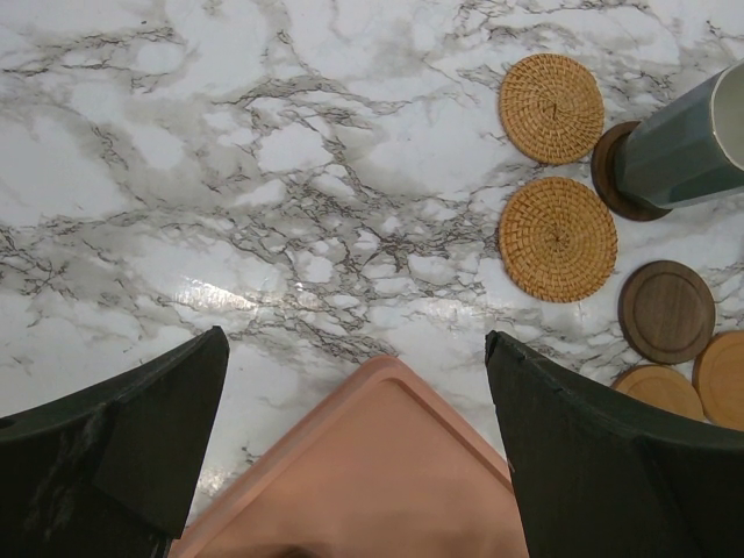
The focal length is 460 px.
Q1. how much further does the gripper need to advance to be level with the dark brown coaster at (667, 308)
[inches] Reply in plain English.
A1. Around 6.0 in forward.

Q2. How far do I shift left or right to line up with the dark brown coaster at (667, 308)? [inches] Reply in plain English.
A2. Best guess: 10.2 in right.

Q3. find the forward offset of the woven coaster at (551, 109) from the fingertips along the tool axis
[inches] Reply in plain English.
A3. 11.2 in in the pointing direction.

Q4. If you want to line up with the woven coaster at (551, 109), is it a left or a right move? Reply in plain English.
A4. Confirmed: right.

